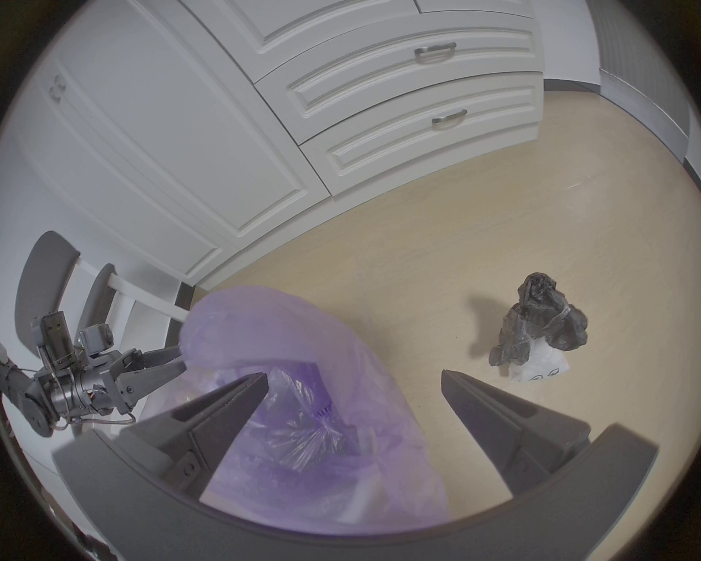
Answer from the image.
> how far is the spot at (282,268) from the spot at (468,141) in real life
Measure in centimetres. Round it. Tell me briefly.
Going straight from the spot at (468,141) to the spot at (282,268) covers 73cm.
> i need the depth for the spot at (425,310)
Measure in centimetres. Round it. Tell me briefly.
The distance from the camera to the spot at (425,310) is 36cm.
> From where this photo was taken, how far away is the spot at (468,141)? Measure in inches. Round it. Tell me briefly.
The distance between the lens and the spot at (468,141) is 17in.
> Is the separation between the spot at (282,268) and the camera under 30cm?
no
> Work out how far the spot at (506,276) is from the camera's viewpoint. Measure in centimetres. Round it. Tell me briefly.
Measured from the camera, the spot at (506,276) is 32cm away.
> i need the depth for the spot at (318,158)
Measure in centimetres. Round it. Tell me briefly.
Along the camera's viewing axis, the spot at (318,158) is 44cm out.
